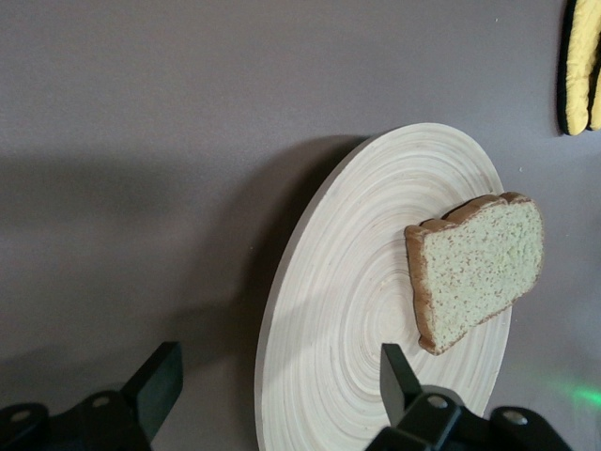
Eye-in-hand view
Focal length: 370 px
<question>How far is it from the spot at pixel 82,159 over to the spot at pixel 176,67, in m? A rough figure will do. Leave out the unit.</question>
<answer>0.07</answer>
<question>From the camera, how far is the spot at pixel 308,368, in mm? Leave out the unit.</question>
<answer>227</answer>
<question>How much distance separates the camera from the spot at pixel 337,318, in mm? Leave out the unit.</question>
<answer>250</answer>
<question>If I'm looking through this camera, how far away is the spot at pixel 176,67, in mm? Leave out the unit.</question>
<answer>184</answer>
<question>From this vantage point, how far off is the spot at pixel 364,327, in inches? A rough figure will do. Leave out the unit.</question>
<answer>11</answer>
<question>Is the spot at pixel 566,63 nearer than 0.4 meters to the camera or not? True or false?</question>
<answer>False.</answer>
